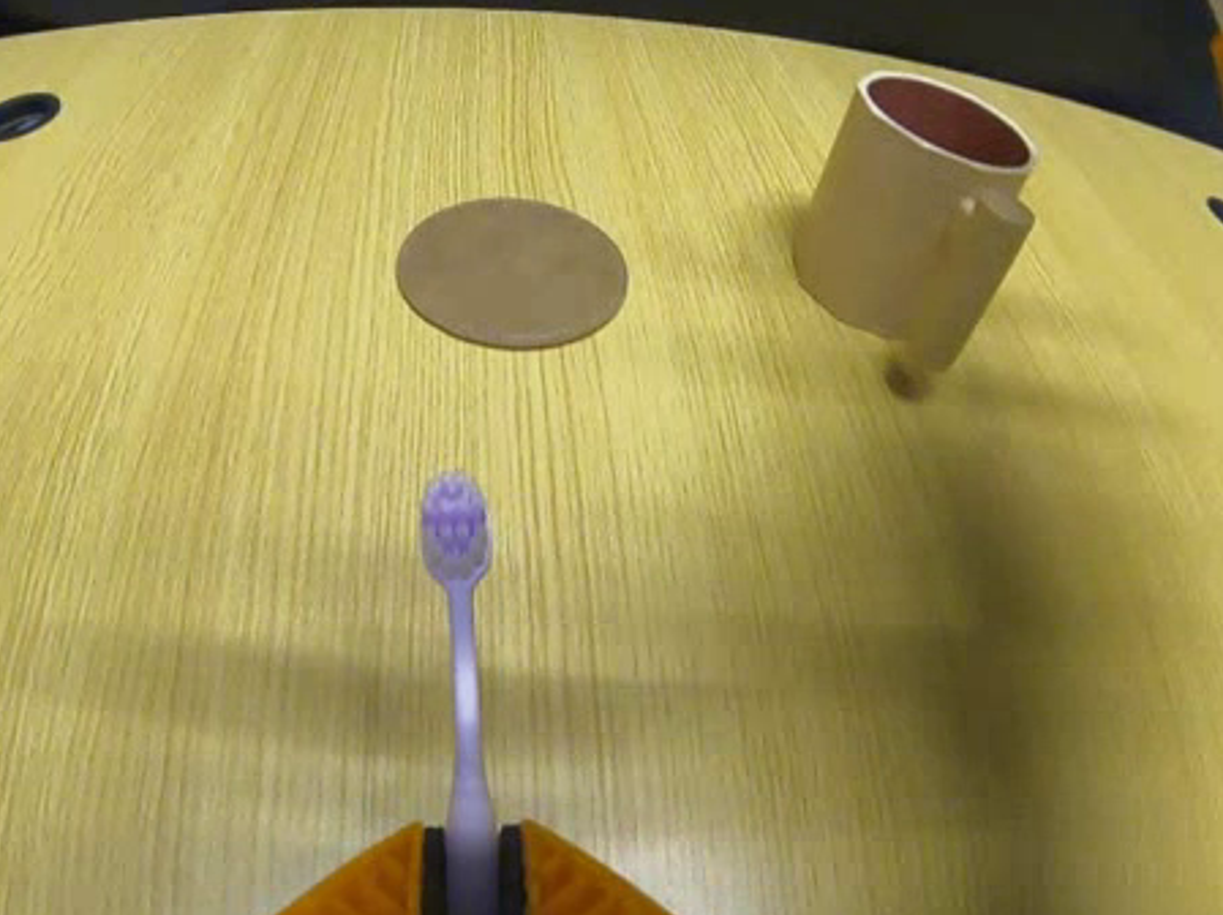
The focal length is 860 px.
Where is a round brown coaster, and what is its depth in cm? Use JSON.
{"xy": [505, 262], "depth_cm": 31.7}
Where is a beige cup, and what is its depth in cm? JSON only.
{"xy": [905, 257], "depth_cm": 27.5}
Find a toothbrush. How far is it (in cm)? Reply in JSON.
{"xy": [456, 507], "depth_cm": 16.7}
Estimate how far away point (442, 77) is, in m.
0.423
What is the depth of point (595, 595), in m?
0.234
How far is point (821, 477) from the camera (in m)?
0.265
